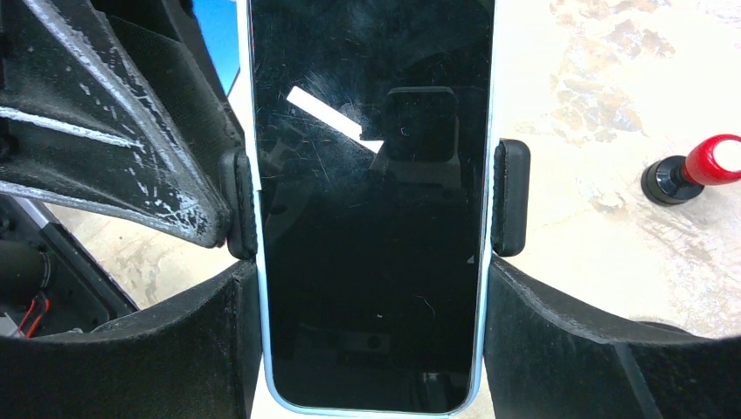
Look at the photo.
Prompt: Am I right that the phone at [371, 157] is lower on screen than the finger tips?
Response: No.

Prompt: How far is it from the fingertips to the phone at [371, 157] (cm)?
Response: About 4.7 cm from the phone at [371, 157].

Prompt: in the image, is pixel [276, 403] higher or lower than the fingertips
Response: Pixel [276, 403] is lower in the image.

